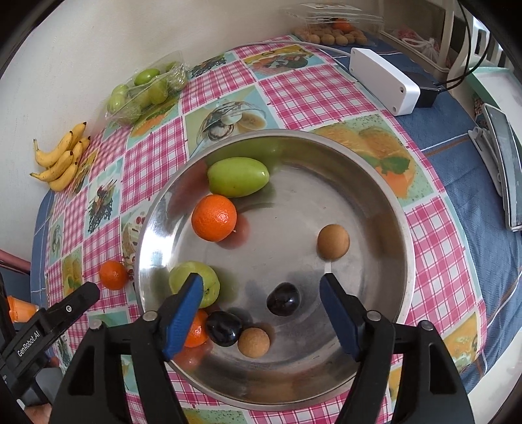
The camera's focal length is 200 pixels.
On screen, must the smaller green fruit seen at (x=145, y=75) move down or up to reach the orange seen at (x=214, y=217)? Format: JSON
=> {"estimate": "down"}
If you use the smaller green fruit seen at (x=145, y=75) as a reference, is the larger green fruit seen at (x=232, y=177) on the left or the right in the photo? Format: JSON
=> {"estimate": "right"}
Given a maximum jaw aperture of 3 inches, is the larger green fruit seen at (x=232, y=177) narrow enough to be grasped between the jaws? Format: JSON
=> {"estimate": true}
